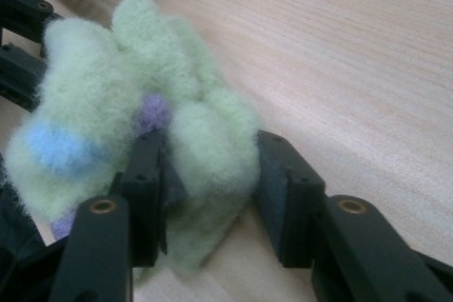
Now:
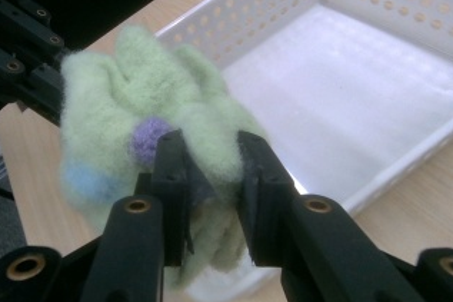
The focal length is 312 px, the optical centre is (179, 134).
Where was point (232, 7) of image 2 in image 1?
out of view
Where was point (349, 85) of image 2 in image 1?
out of view
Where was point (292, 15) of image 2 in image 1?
out of view
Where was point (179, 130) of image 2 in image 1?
moved
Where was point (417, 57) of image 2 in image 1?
out of view
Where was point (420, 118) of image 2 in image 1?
out of view
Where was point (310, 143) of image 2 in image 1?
out of view
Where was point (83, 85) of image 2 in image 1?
moved
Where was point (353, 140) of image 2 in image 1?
out of view
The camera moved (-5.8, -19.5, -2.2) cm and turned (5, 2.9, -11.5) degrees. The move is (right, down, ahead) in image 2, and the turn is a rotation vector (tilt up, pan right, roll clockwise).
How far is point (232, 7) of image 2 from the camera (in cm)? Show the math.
In image 1: out of view, so can't triangulate
Estimated depth ~ 30.0 cm
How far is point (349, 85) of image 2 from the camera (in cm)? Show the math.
In image 1: out of view, so can't triangulate
Estimated depth ~ 28.0 cm
